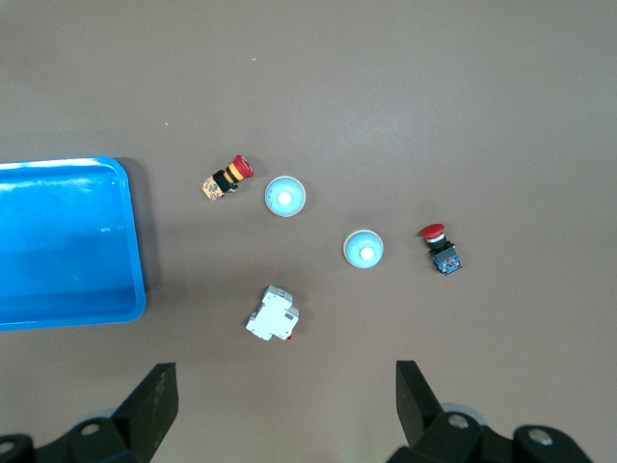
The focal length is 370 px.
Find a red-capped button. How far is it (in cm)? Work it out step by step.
Position in the image: (434, 231)
Edge pixels: (422, 236), (444, 226)
Size in the image = √((444 − 422)² + (236 − 226)²) = 24 px
Physical size ≈ 3.7 cm
Distance = focal length × physical size / size in the image = 370 × 3.7 / 24 = 57.0 cm
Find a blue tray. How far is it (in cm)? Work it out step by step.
Position in the image: (69, 253)
Edge pixels: (62, 160), (73, 325)
Size in the image = √((73 − 62)² + (325 − 160)²) = 165 px
Physical size ≈ 26.1 cm
Distance = focal length × physical size / size in the image = 370 × 26.1 / 165 = 58.5 cm
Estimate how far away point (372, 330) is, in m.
0.642
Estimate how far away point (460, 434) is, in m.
0.099
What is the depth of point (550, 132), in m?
0.587
